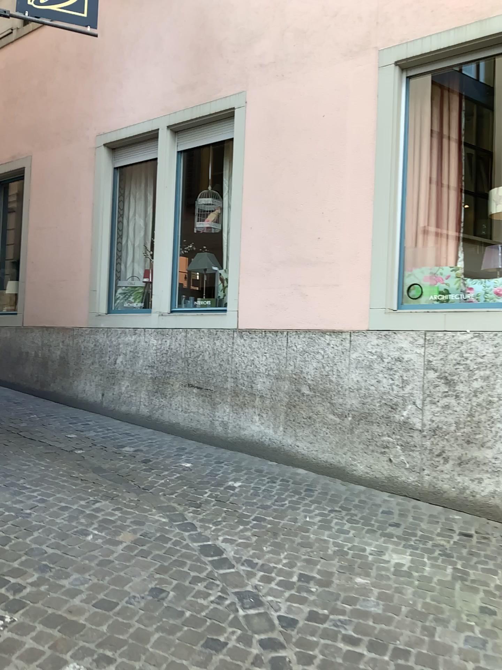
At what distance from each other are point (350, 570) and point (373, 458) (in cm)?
159

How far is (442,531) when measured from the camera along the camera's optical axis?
358 centimetres

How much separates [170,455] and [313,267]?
2083mm

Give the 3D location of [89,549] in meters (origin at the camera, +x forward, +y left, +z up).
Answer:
(2.91, 0.85, -1.13)

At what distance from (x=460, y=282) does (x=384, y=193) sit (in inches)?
37.1

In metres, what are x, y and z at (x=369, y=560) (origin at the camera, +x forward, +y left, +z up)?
(3.06, -0.64, -1.25)

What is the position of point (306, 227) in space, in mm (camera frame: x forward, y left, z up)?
(4961, -480, 938)

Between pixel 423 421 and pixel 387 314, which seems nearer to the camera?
pixel 423 421

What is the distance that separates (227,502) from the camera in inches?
151

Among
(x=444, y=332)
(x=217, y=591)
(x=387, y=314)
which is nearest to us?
(x=217, y=591)

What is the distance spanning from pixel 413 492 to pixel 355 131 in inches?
117

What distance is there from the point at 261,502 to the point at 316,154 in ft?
9.74

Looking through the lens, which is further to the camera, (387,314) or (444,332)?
(387,314)

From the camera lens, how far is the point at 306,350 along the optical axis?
4848 millimetres

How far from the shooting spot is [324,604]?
2566mm

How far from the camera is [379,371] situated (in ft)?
14.6

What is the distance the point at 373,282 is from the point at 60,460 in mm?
2889

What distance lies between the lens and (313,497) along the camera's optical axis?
13.4 ft

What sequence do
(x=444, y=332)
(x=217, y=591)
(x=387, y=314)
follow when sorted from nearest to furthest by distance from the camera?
(x=217, y=591) < (x=444, y=332) < (x=387, y=314)

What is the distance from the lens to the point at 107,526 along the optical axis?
10.6 ft

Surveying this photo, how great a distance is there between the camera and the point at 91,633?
7.26 feet

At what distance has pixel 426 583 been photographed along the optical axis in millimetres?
2816
